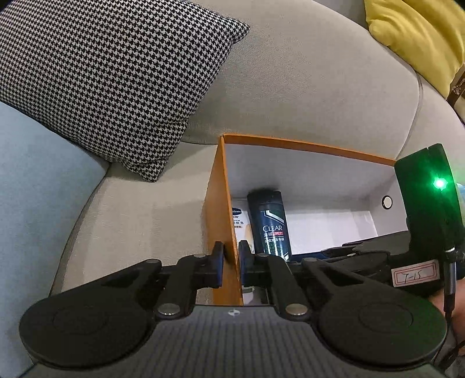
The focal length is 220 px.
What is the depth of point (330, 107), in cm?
33.6
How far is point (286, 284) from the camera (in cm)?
7.5
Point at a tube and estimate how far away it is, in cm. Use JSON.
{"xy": [240, 218], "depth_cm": 25.2}
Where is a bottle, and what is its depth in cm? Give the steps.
Location: (270, 221)
Endpoints: (251, 228), (286, 222)
Size in pixels = sqrt((286 - 251)^2 + (228 - 222)^2) = 36 px
Actual size: about 4.1 cm
Depth = focal length * actual size / size in pixels = 220 * 4.1 / 36 = 25.1 cm
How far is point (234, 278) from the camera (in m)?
0.126
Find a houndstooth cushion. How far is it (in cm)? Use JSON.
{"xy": [110, 76], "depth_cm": 18.3}
